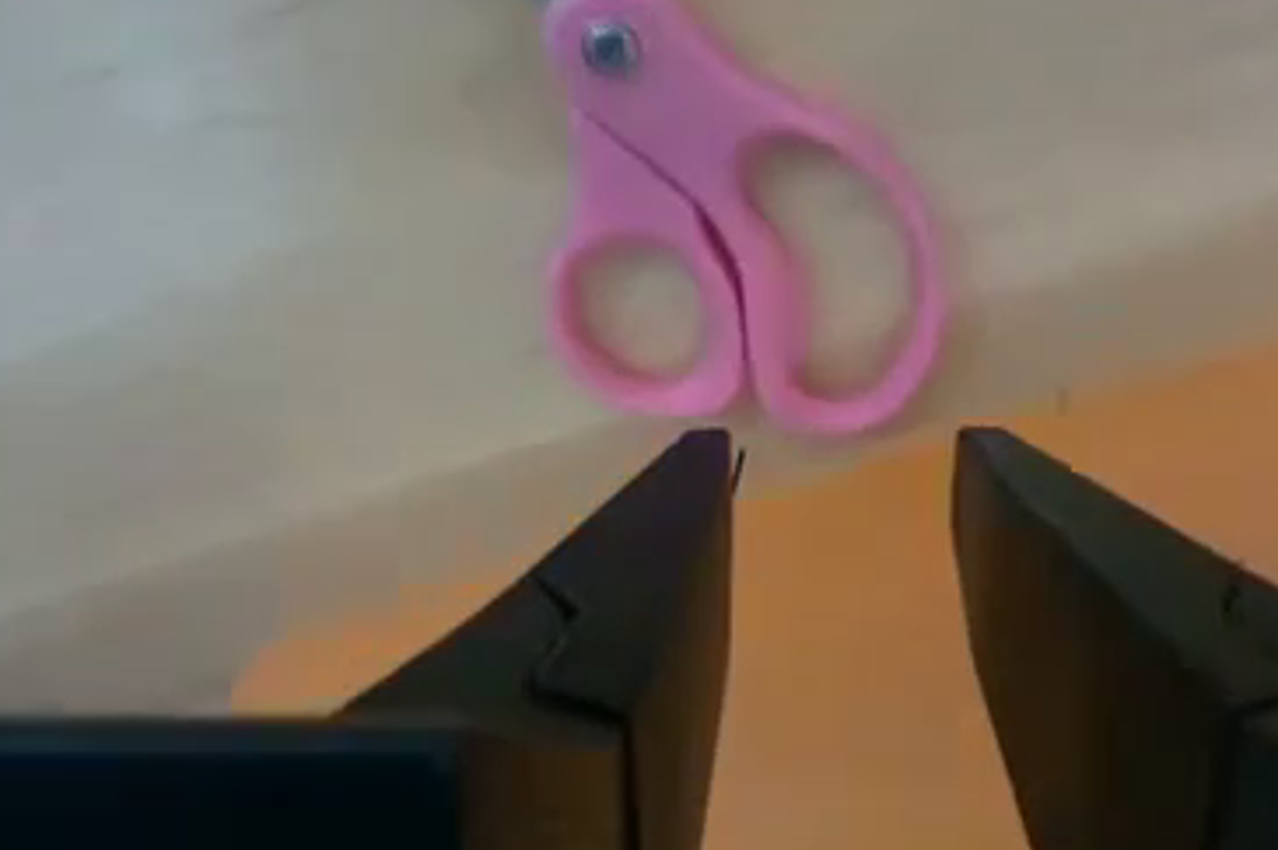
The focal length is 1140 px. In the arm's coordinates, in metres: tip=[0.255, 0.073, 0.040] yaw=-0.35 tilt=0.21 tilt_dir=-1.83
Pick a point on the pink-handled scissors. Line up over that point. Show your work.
Pink-handled scissors: pixel (677, 117)
Spot straight below the gripper: (811, 200)
Offset right in the picture ≈ -0.018 m
Offset up in the picture ≈ 0.014 m
Picture right, in the arm's axes = (cos(yaw), sin(yaw)) = (cos(-0.35), sin(-0.35)) = (0.939, -0.343)
Picture up, in the arm's axes = (-sin(yaw), cos(yaw)) = (0.343, 0.939)
Move = offset right × picture right + offset up × picture up = -0.018 × (0.939, -0.343) + 0.014 × (0.343, 0.939) = (-0.012, 0.019) m
New position = tip + move = (0.255, 0.073) + (-0.012, 0.019) = (0.243, 0.092) m
Distance to move = √((-0.012)² + 0.019²) = 0.022 m
Lined up before moving (within 0.02 m)? 0.022 ≥ 0.02, so no
